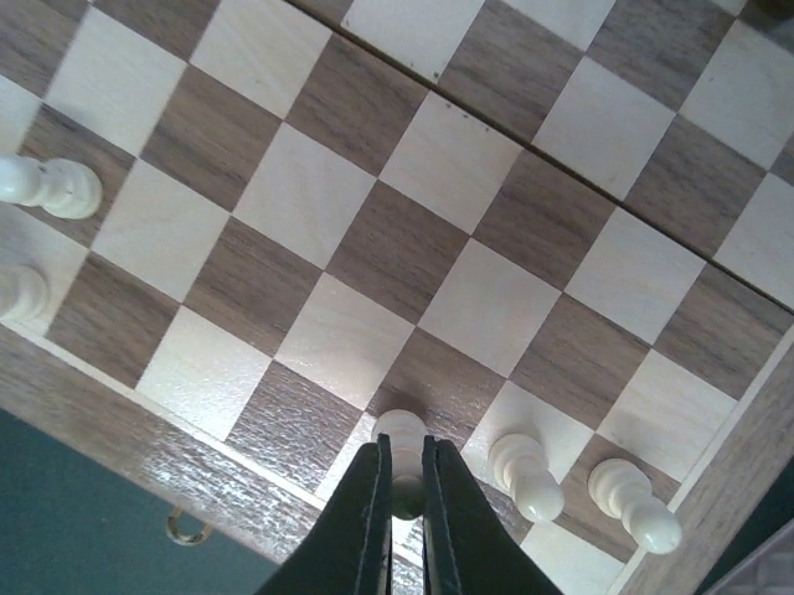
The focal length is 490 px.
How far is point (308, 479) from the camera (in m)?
0.144
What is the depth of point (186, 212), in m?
0.137
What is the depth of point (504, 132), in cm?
13.3
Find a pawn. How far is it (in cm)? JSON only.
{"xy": [62, 186], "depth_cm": 12.4}
